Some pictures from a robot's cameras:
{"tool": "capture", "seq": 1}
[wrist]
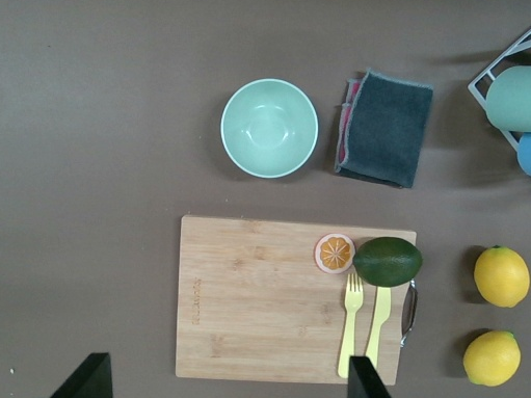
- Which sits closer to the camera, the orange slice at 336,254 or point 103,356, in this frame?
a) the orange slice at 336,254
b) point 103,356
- b
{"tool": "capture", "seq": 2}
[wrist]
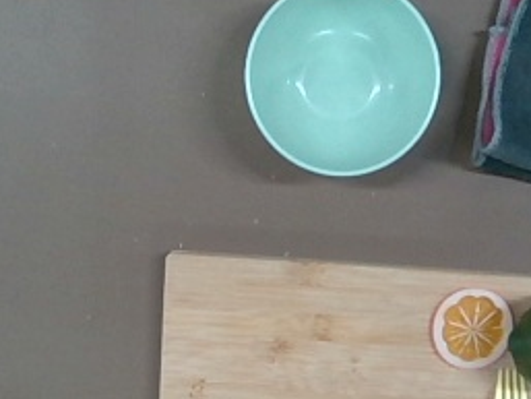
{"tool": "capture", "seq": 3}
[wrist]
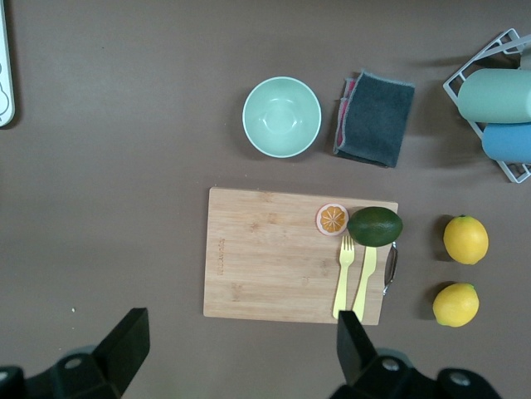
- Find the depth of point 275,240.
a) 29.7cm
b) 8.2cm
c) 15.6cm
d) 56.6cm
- d
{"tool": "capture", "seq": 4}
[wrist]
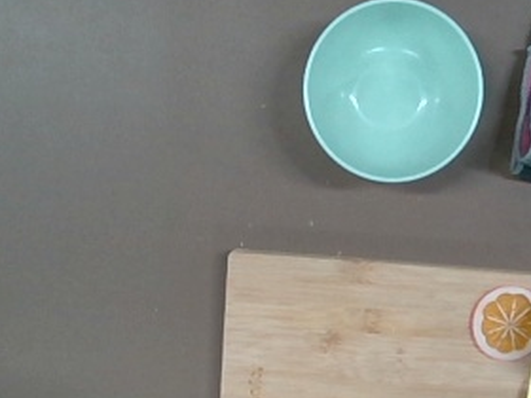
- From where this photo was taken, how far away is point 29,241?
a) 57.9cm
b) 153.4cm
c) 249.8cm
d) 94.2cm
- a
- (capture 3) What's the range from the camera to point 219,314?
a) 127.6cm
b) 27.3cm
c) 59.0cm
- c
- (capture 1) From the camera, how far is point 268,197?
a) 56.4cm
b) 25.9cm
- a
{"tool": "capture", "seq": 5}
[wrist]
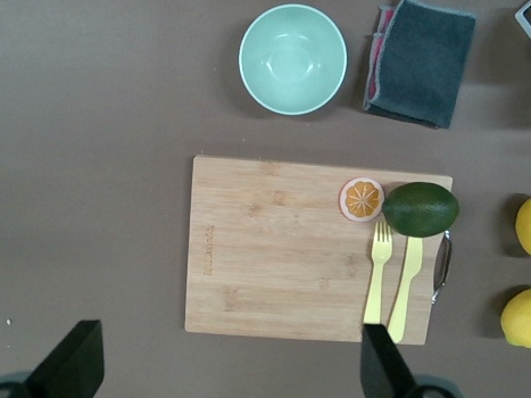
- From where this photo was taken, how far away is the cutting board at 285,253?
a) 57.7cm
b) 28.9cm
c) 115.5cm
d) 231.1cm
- a
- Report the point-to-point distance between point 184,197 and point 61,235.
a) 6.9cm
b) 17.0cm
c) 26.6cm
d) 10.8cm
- b
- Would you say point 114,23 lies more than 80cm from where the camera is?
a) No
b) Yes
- a
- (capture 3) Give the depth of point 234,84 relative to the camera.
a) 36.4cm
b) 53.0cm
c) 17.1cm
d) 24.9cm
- b
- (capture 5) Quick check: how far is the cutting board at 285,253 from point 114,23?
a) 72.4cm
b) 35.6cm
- b
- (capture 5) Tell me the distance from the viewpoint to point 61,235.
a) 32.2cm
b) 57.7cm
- b
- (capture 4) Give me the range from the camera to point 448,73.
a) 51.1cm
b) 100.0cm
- a
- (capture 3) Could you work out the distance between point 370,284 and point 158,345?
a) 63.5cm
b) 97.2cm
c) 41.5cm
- c
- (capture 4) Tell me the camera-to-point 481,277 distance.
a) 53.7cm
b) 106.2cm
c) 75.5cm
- a
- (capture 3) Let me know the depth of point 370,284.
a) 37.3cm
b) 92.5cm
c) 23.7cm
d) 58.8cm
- d
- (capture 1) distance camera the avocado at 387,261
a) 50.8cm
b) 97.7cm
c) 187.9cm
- a
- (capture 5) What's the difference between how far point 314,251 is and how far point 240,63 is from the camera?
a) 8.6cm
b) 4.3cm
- a
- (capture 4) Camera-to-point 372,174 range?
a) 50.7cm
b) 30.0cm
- a
